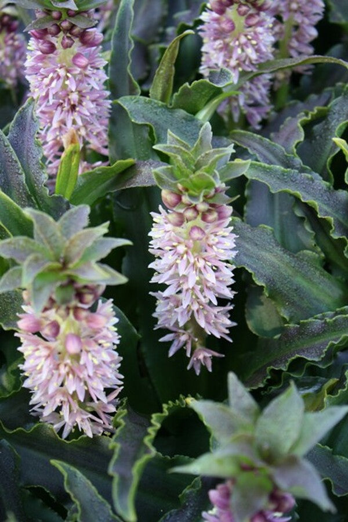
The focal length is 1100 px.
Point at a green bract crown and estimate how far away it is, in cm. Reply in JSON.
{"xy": [197, 167], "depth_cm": 73.1}
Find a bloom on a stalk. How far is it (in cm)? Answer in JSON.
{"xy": [193, 247], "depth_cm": 72.9}
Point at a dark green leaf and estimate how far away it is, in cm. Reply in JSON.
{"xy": [166, 71], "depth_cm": 88.1}
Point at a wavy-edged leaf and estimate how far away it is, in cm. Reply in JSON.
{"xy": [33, 159], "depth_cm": 81.1}
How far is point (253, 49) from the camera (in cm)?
88.9
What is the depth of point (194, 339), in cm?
79.2
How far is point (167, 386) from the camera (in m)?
0.874
